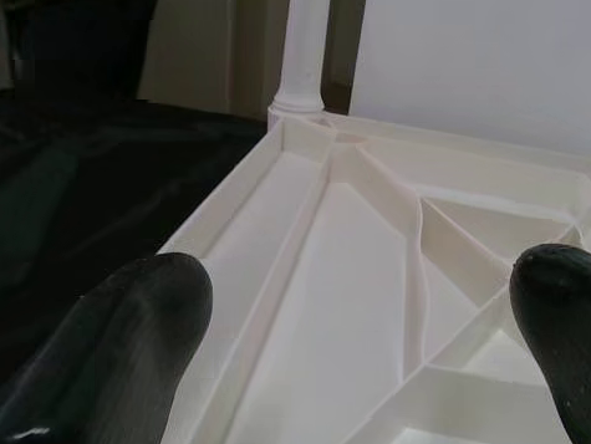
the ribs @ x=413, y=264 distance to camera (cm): 26.2
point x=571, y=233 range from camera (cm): 29.2
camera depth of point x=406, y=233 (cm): 29.5
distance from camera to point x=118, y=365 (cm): 6.4
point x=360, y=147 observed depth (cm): 36.2
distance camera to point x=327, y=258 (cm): 26.2
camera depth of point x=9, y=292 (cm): 23.3
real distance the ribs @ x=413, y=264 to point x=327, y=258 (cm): 4.5
